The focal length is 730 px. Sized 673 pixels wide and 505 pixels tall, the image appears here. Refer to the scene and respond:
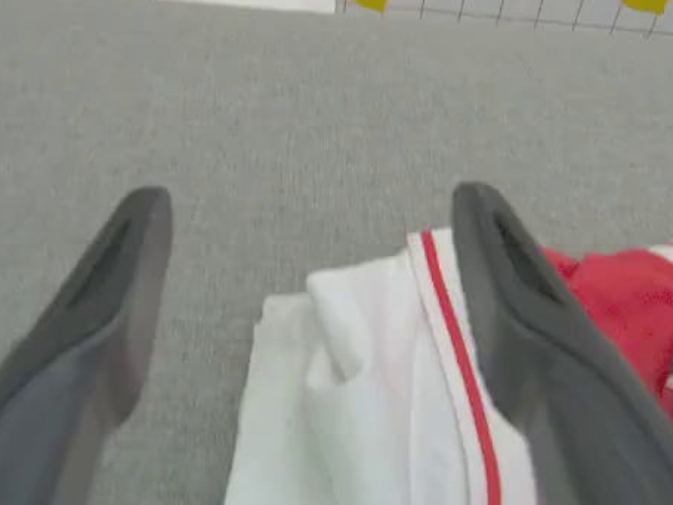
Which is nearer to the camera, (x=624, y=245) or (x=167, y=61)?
(x=624, y=245)

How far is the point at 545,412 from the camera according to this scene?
0.261 ft

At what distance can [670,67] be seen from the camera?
377mm

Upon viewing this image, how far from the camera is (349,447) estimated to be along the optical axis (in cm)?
18.7

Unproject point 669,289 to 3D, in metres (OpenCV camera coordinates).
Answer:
(0.092, 0.010, 0.209)

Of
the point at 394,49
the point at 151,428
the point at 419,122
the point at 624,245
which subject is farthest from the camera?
the point at 394,49

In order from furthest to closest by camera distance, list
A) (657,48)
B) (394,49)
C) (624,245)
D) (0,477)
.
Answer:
(657,48)
(394,49)
(624,245)
(0,477)

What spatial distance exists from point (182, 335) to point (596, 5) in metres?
0.847

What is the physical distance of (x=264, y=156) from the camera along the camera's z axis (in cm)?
28.0

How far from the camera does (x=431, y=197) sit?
0.892 ft

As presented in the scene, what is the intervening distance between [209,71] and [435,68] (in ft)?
0.364

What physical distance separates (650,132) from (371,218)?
0.475 feet

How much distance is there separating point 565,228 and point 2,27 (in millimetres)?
288

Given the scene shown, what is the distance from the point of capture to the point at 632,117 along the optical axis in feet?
1.084

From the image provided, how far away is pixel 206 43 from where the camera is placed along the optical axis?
35.0cm

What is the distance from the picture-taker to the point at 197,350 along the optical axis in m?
0.216

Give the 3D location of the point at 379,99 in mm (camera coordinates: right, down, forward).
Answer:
(19, -69, 320)

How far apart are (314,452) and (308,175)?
4.49 inches

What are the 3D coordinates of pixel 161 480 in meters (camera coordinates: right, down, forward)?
(-0.044, 0.057, 0.189)

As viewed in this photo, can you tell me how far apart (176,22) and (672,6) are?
761 millimetres

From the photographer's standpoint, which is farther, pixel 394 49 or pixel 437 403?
pixel 394 49

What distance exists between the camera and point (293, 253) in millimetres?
244

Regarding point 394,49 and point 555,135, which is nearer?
point 555,135
